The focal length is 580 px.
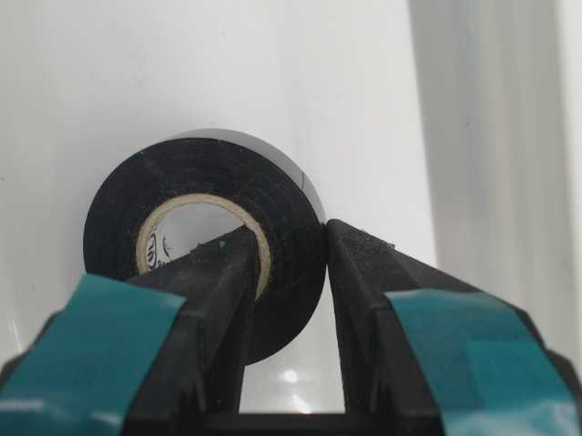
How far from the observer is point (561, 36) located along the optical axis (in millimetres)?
136

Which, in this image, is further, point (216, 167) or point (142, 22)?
point (142, 22)

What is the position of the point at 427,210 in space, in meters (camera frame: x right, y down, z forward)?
(0.043, -0.002, 0.185)

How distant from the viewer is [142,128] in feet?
0.631

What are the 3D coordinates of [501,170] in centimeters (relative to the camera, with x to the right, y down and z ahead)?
(6.1, -1.4, 16.9)

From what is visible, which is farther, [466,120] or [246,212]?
[466,120]

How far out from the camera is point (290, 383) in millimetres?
205

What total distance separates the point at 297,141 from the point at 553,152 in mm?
76

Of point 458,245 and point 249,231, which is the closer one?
point 249,231

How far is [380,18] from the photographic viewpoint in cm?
17.6

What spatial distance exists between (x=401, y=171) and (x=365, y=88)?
0.094 feet

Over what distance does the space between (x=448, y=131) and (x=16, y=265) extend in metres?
0.157

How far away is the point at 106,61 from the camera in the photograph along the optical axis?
7.47 inches

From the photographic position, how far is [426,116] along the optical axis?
18.0 centimetres

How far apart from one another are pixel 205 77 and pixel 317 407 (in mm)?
119

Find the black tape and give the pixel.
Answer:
(205, 236)

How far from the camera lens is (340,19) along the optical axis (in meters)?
0.177

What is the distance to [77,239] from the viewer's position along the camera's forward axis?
0.204 metres
